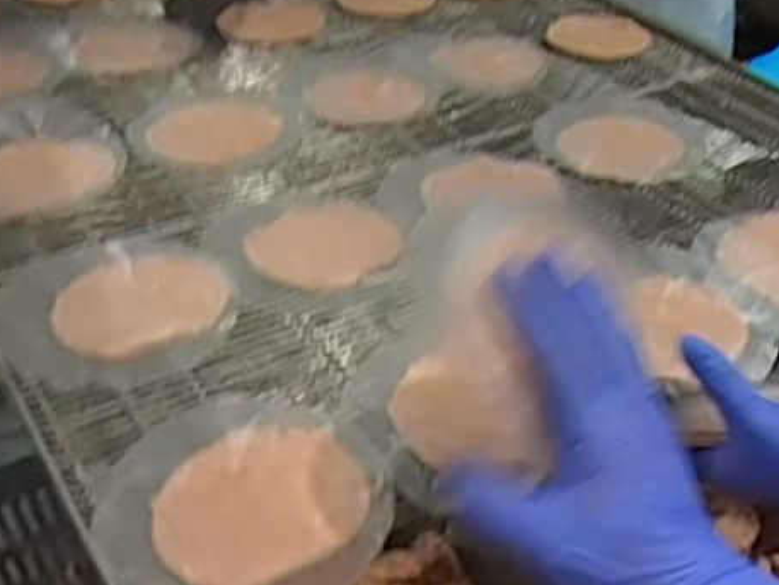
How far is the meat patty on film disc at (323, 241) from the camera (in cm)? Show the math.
Endpoints: (244, 253), (401, 234)
True size ≈ 9.6 cm
Size in the image = √((401 − 244)² + (253 − 234)²) = 158 px
Focal length ≈ 990 px
Distance = focal length × true size / size in the image = 990 × 9.6 / 158 = 60.2 cm
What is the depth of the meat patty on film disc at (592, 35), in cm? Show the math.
Endpoints: (543, 38), (652, 38)
True size ≈ 9.6 cm
Size in the image = 652 − 543 = 109 px
Distance = focal length × true size / size in the image = 990 × 9.6 / 109 = 87.2 cm
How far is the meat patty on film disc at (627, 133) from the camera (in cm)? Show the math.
Endpoints: (534, 121), (701, 154)
True size ≈ 12.5 cm
Size in the image = √((701 − 534)² + (154 − 121)²) = 170 px
Distance = focal length × true size / size in the image = 990 × 12.5 / 170 = 72.8 cm
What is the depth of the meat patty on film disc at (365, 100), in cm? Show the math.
Endpoints: (303, 97), (426, 97)
True size ≈ 9.3 cm
Size in the image = 426 − 303 = 123 px
Distance = focal length × true size / size in the image = 990 × 9.3 / 123 = 74.9 cm
